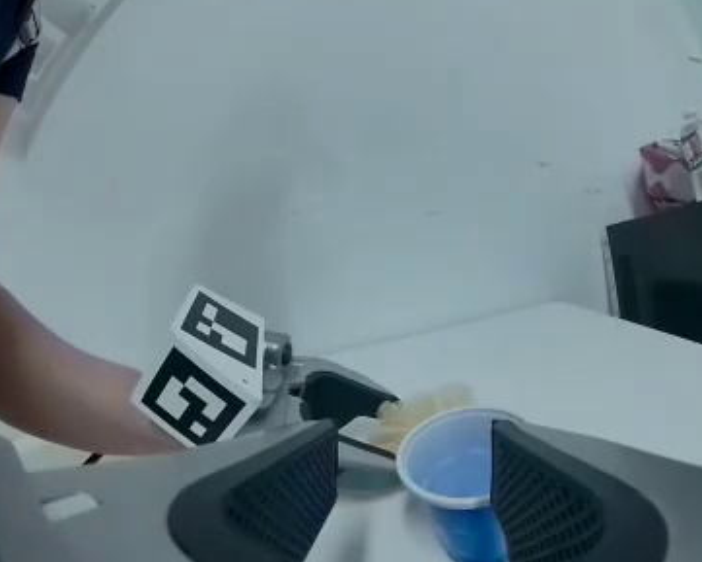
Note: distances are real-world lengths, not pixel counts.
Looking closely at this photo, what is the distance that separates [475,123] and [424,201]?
0.696ft

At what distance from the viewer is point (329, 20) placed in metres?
0.577

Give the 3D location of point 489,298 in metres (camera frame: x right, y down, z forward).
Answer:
(0.292, 0.038, 0.577)

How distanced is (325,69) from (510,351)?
0.689 metres

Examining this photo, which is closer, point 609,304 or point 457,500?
point 457,500

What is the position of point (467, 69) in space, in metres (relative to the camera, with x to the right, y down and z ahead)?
(0.243, -0.485, 0.541)

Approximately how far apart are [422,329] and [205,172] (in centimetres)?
60.7

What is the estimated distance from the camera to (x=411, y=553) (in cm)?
15.3

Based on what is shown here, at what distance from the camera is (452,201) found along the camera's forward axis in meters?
0.574

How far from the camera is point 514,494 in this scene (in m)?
0.065

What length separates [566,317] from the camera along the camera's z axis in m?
0.433

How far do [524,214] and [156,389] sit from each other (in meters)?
0.658

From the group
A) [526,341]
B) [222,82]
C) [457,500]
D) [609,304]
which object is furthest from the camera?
[222,82]

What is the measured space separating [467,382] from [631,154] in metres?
0.717

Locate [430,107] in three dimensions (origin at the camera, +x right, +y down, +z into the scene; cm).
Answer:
(16.0, -37.7, 56.3)

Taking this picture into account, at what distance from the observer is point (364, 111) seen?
585 mm

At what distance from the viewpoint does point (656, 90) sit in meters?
0.450

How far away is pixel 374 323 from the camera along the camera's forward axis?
61.9 cm

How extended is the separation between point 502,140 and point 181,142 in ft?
2.446

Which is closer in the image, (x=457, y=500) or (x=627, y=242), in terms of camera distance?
(x=457, y=500)

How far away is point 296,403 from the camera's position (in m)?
0.214

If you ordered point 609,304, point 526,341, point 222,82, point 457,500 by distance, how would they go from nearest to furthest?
1. point 457,500
2. point 526,341
3. point 609,304
4. point 222,82

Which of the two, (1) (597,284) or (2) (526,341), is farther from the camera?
(1) (597,284)
